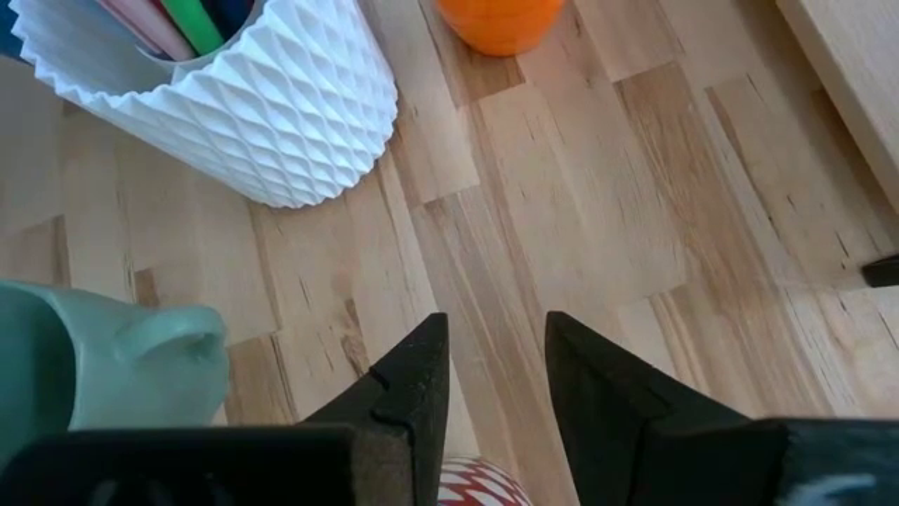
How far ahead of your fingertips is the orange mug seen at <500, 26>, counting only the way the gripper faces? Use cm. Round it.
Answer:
The orange mug seen at <500, 26> is 17 cm ahead.
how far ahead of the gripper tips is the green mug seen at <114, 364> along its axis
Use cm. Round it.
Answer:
5 cm.
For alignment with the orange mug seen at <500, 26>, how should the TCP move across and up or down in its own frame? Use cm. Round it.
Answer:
The in-plane displacement from the gripper axis to the orange mug seen at <500, 26> amounts to 1 cm to the right and 8 cm up.
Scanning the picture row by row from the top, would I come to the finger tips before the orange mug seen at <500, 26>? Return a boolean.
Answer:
False.
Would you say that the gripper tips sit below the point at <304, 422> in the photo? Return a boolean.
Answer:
False.
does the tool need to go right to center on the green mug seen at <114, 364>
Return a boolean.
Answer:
False
